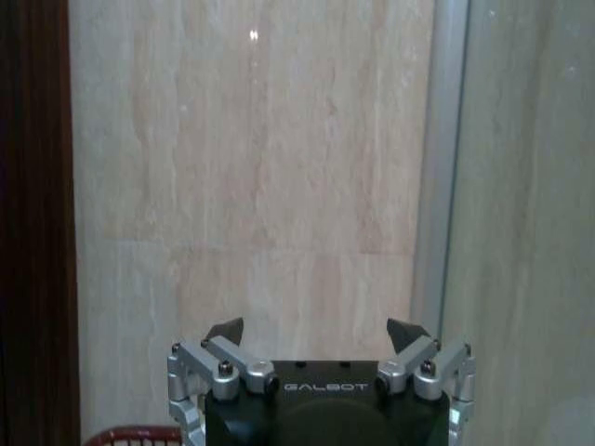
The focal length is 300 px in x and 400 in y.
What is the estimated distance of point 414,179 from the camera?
0.421 m

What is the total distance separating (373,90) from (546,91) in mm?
205

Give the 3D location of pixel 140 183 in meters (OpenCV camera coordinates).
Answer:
(-0.221, -0.047, 0.420)

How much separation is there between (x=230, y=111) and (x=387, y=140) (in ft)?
0.712

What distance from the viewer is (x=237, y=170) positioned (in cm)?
41.9

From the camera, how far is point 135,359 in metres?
0.441

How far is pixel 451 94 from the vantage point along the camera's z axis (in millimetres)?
411

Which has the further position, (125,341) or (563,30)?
(125,341)

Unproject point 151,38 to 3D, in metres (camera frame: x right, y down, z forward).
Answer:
(-0.198, -0.190, 0.402)

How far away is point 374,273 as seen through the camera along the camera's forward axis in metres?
0.434

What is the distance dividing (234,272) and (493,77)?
0.392 m

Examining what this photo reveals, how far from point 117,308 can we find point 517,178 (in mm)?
552

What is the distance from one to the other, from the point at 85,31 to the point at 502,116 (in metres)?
0.547

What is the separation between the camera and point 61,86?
38.7 centimetres

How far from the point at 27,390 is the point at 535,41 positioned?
0.745 m

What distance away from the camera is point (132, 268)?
1.414 feet

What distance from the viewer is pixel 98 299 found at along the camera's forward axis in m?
0.433

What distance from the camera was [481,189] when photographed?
0.393 metres

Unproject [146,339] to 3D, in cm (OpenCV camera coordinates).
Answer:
(-22.3, 12.1, 44.0)
